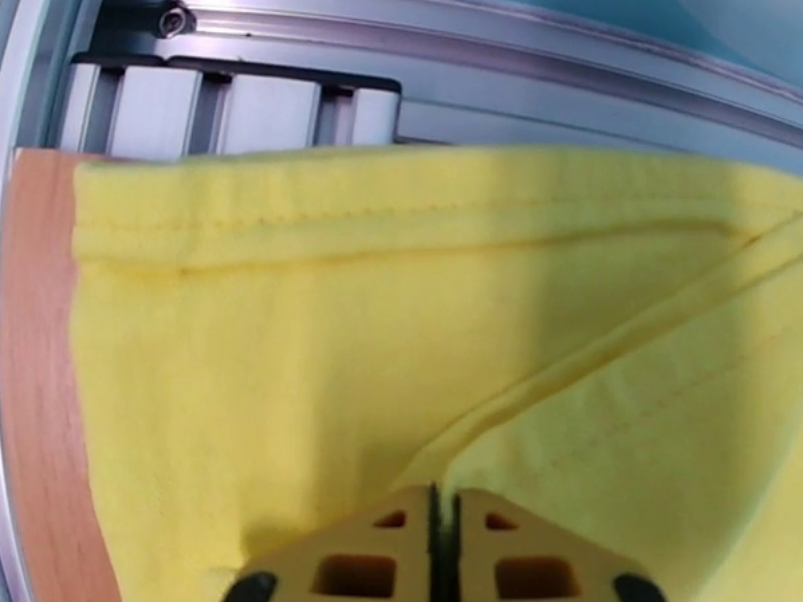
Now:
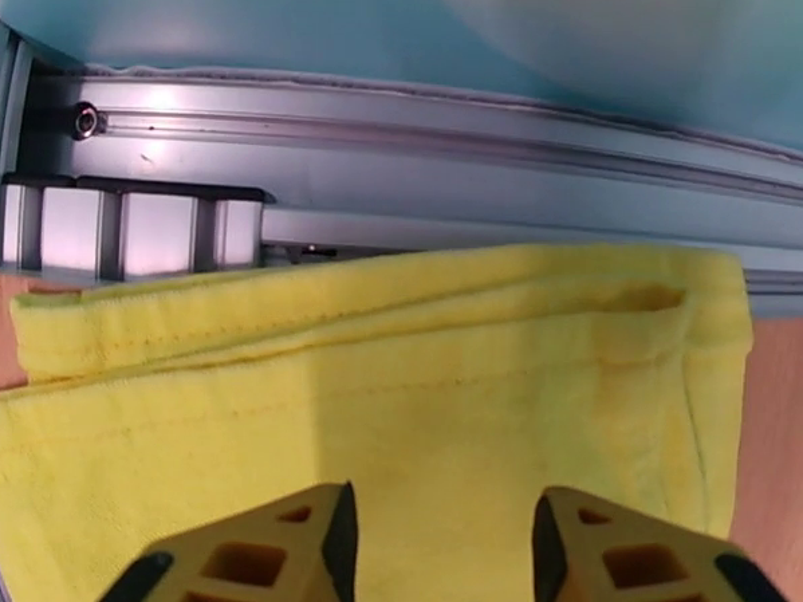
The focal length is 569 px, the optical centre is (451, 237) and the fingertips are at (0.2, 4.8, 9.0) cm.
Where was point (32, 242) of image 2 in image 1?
[99, 133]
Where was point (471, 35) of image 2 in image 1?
out of view
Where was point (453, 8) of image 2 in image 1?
out of view
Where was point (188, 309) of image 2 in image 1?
[325, 181]
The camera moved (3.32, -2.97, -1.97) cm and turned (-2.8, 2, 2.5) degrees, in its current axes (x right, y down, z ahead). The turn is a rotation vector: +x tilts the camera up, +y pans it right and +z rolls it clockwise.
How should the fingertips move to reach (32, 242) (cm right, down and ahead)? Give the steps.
Same point in image 1: (99, 133)
Lens distortion: too large to triangulate
Depth ≈ 13.1 cm
Right of the camera ≈ -12.4 cm
Down from the camera ≈ 0.1 cm
From the fingertips = (right, down, depth) - fingertips = (-12.4, 0.1, 13.1) - (0.2, 4.8, 9.0) = (-12.6, -4.7, 4.1) cm
Would the fingertips close on that exact spot? no
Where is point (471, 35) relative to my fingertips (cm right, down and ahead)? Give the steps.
Same point in image 1: out of view, so can't triangulate
Depth ≈ 14.1 cm
Right of the camera ≈ 0.5 cm
Down from the camera ≈ -5.2 cm
From the fingertips = (right, down, depth) - fingertips = (0.5, -5.2, 14.1) - (0.2, 4.8, 9.0) = (0.3, -10.0, 5.1) cm
Would the fingertips close on that exact spot? no
